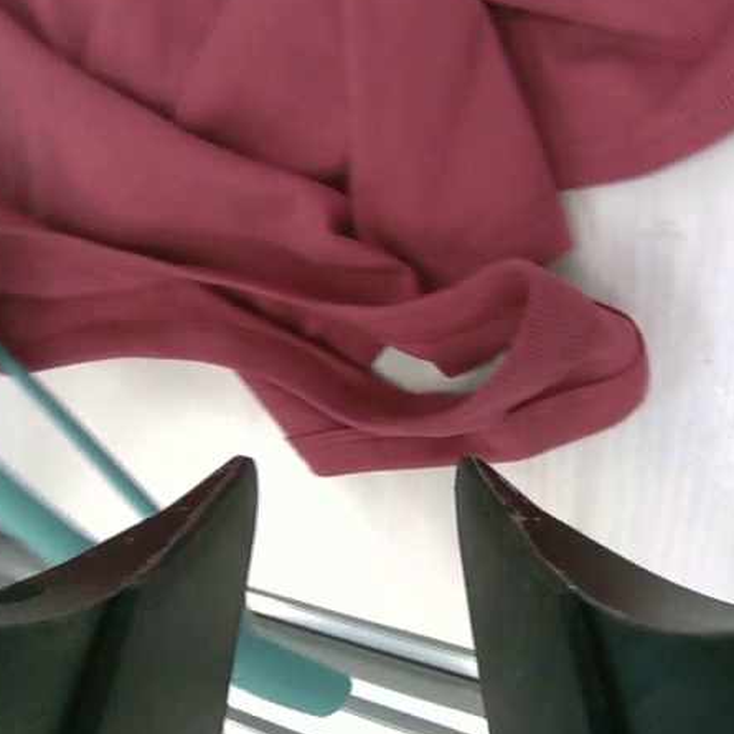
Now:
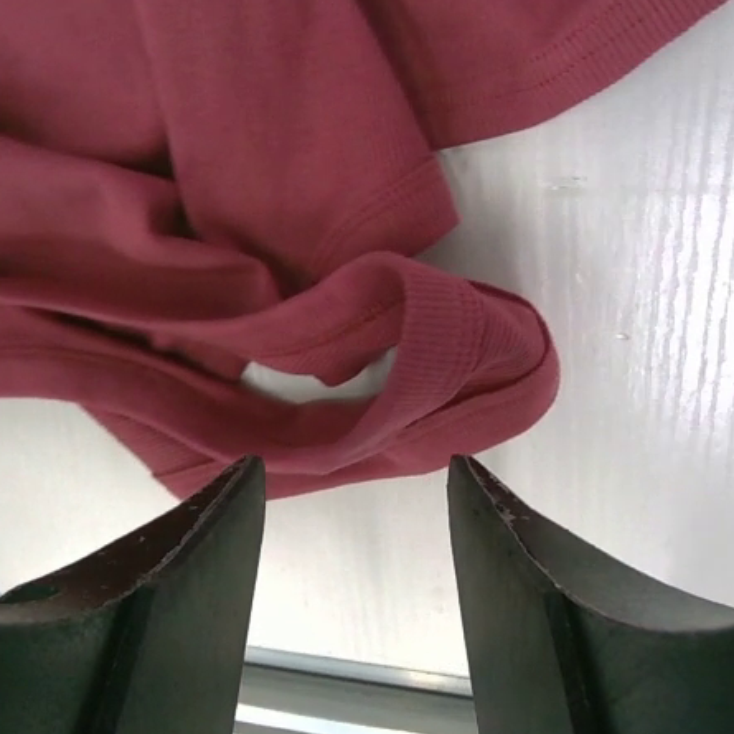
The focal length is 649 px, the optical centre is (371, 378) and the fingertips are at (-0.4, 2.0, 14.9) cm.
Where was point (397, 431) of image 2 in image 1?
[503, 413]
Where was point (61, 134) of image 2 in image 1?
[272, 154]
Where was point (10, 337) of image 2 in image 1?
[193, 314]
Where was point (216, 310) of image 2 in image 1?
[368, 299]
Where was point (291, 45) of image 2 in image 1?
[456, 100]
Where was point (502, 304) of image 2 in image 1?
[607, 313]
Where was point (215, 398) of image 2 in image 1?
[348, 379]
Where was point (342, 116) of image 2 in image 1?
[488, 156]
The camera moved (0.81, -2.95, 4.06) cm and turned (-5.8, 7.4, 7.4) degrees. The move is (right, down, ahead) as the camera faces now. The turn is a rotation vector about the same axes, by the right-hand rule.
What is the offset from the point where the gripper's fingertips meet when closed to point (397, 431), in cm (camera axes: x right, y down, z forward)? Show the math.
In image 1: (503, 413)
Lens distortion: small
Without the rotation = (503, 413) rotated by (5.8, -7.4, -7.4) degrees = (417, 336)
Parallax in y = 336 − 431 = -95 px
Pixels from centre = 336 − 378 = -42 px
Depth = (focal length × move down − pixels from centre × move ahead) / parallax = (649 × (-2.95) − (-42) × 4.06) / (-95) = (-1914.55 − (-170.52)) / (-95) = -1744.03 / (-95) = 18.4 cm
Right of the camera = (x − centre x) × depth / focal length = (397 − 371) × 18.4 / 649 = 0.7 cm
Down from the camera = (y − centre y) × depth / focal length = (431 − 378) × 18.4 / 649 = 1.5 cm
Offset = (right, down, depth) − fingertips = (0.7, 1.5, 18.4) − (-0.4, 2.0, 14.9) = (1.1, -0.5, 3.5) cm
Between the fingers? no
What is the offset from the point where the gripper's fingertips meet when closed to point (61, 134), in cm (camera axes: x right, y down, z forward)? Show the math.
In image 1: (272, 154)
Lens distortion: small
Without the rotation = (272, 154) rotated by (5.8, -7.4, -7.4) degrees = (143, 91)
Parallax in x = 143 − 61 = 82 px
Pixels from centre = 143 − 371 = -228 px
Depth = (focal length × move right − pixels from centre × move ahead) / parallax = (649 × 0.81 − (-228) × 4.06) / 82 = (525.69 − (-925.68)) / 82 = 1451.37 / 82 = 17.7 cm
Right of the camera = (x − centre x) × depth / focal length = (61 − 371) × 17.7 / 649 = -8.5 cm
Down from the camera = (y − centre y) × depth / focal length = (134 − 378) × 17.7 / 649 = -6.7 cm
Offset = (right, down, depth) − fingertips = (-8.5, -6.7, 17.7) − (-0.4, 2.0, 14.9) = (-8.1, -8.7, 2.8) cm
Between the fingers? no
